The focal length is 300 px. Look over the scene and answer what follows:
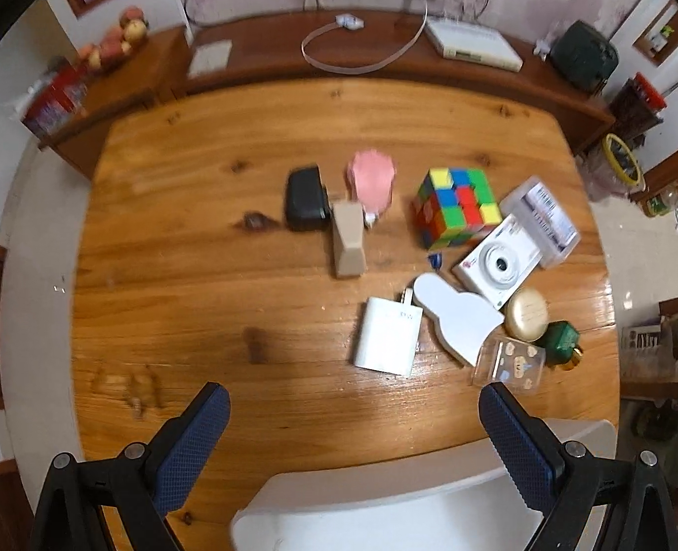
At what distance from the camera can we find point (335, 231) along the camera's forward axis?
0.23 metres

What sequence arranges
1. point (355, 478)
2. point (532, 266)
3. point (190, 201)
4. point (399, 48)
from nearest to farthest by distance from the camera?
point (355, 478), point (532, 266), point (190, 201), point (399, 48)

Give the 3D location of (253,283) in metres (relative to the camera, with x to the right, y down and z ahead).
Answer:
(-0.073, 0.006, 0.252)

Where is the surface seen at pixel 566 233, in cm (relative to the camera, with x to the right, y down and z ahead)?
(22.8, -4.8, 24.2)

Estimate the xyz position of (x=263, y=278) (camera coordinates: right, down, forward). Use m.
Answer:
(-0.064, 0.002, 0.253)

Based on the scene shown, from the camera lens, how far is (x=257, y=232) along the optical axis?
0.864 feet

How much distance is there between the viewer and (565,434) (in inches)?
6.11

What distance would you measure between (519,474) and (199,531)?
29.4 centimetres

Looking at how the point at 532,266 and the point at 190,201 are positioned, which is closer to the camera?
the point at 532,266

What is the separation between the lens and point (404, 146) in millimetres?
293

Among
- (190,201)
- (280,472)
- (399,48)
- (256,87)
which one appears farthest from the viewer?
(399,48)

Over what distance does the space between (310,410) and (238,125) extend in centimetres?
29.7

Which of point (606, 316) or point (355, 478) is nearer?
point (355, 478)

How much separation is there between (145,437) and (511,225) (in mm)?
402

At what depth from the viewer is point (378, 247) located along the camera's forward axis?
264 millimetres

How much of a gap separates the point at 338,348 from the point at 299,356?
32mm

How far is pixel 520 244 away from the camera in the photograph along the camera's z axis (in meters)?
0.25

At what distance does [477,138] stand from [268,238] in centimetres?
26.1

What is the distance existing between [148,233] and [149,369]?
13.2 centimetres

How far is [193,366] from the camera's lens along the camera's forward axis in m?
0.23

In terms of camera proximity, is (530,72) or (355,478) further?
(530,72)

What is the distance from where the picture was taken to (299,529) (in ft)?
0.64

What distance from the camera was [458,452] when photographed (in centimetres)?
19.7
